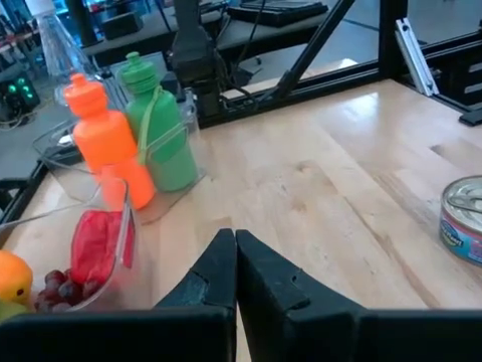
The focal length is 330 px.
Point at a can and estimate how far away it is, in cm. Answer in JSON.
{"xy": [481, 199], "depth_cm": 28.7}
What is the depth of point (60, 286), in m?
0.300
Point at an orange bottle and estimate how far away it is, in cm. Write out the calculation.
Pixel: (102, 134)
Edge pixels: (75, 74), (134, 207)
Apparent span = sqrt((134 - 75)**2 + (207 - 74)**2) = 145 px
Real span ~ 18.9 cm
Distance = focal length * real span / apparent span = 330 * 18.9 / 145 = 43.0 cm
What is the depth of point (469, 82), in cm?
64.3
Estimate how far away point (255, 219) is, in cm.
40.1
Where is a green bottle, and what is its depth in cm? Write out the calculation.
Pixel: (160, 132)
Edge pixels: (130, 52), (180, 188)
Apparent span = sqrt((180 - 130)**2 + (188 - 52)**2) = 145 px
Real span ~ 19.5 cm
Distance = focal length * real span / apparent span = 330 * 19.5 / 145 = 44.4 cm
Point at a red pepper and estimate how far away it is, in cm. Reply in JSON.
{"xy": [95, 235], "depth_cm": 31.7}
